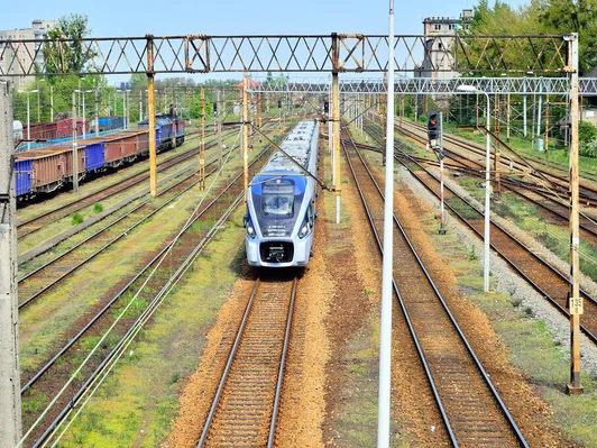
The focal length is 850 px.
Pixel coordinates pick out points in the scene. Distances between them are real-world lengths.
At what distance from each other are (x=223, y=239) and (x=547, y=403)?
741 inches

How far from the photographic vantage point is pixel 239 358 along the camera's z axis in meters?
19.2

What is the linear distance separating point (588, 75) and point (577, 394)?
63964mm

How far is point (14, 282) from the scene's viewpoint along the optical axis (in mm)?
10814

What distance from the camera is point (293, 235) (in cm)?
2599

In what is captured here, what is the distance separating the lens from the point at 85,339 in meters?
20.2

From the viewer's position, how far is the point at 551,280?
26.7 meters

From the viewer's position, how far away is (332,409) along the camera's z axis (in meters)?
16.3

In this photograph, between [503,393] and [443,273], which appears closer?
[503,393]

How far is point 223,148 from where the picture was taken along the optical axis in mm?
70904

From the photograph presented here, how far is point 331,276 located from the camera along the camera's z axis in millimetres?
27679

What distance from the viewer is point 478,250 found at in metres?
31.4

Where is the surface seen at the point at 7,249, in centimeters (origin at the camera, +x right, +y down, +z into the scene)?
(-361, 32, 1050)

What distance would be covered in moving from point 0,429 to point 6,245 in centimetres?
239

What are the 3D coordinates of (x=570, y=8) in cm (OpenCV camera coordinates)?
(2541, -2013, 8007)

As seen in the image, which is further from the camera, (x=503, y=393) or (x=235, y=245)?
(x=235, y=245)

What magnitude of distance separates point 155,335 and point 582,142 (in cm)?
5647

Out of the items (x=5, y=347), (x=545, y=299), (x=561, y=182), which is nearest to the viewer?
(x=5, y=347)

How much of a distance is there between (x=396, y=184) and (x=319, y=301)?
89.6ft

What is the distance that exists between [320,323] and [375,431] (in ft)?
23.2

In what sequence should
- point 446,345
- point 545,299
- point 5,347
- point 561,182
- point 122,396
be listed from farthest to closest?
point 561,182 > point 545,299 > point 446,345 > point 122,396 > point 5,347

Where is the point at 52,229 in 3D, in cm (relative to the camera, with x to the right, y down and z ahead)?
(-1038, 24, 3576)
